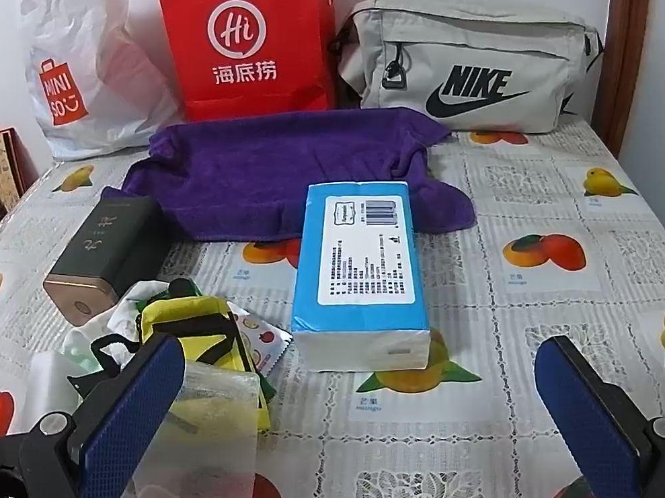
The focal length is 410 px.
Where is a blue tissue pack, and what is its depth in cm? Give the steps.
Position in the image: (357, 302)
Edges: (296, 277), (420, 276)
Apparent span = sqrt((420 - 296)^2 + (277 - 276)^2) = 124 px
Physical span ≈ 8.6 cm
Depth = focal length * physical span / apparent span = 410 * 8.6 / 124 = 28.4 cm
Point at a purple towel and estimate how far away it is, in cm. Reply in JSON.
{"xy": [234, 177], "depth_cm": 48.8}
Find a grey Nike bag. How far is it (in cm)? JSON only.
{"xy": [477, 65], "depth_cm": 50.5}
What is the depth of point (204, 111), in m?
0.59
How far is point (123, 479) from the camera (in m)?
0.06
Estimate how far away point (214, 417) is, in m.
0.22
